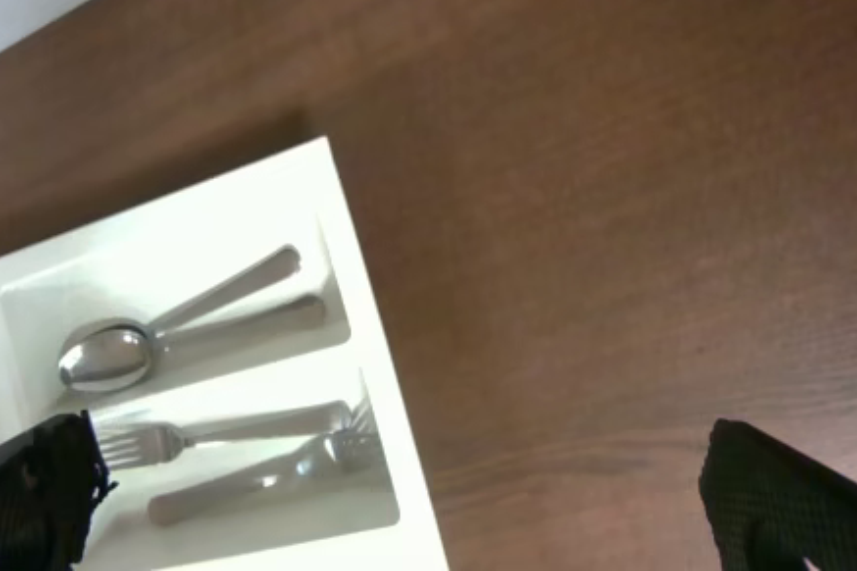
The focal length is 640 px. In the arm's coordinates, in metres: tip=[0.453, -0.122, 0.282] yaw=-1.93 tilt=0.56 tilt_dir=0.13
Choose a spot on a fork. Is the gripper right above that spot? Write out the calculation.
Fork: at (151, 444)
Where the gripper would land: (537, 307)
Offset right in the image: about -0.258 m
Offset up in the image: about -0.102 m
Image right, in the arm's axes = (cos(yaw), sin(yaw)) = (cos(-1.93), sin(-1.93)) = (-0.352, -0.936)
Image up, in the arm's axes = (-sin(yaw), cos(yaw)) = (0.936, -0.352)
Move = offset right * image right + offset up * image up = -0.258 * (-0.352, -0.936) + (-0.102) * (0.936, -0.352) = (-0.005, 0.277) m
Goal = tip + move = (0.453, -0.122) + (-0.005, 0.277) = (0.448, 0.155) m
Distance to move = sqrt((-0.005)^2 + 0.277^2) = 0.277 m
Lined up (within 0.02 m)? 0.277 >= 0.02, so no
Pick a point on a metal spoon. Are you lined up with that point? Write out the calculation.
Metal spoon: at (108, 356)
Where the gripper would land: (537, 307)
Offset right in the image: about -0.285 m
Offset up in the image: about -0.042 m
Image right, in the arm's axes = (cos(yaw), sin(yaw)) = (cos(-1.93), sin(-1.93)) = (-0.352, -0.936)
Image up, in the arm's axes = (-sin(yaw), cos(yaw)) = (0.936, -0.352)
Move = offset right * image right + offset up * image up = -0.285 * (-0.352, -0.936) + (-0.042) * (0.936, -0.352) = (0.061, 0.282) m
Goal = tip + move = (0.453, -0.122) + (0.061, 0.282) = (0.514, 0.160) m
Distance to move = sqrt(0.061^2 + 0.282^2) = 0.289 m
Lined up (within 0.02 m)? 0.289 >= 0.02, so no
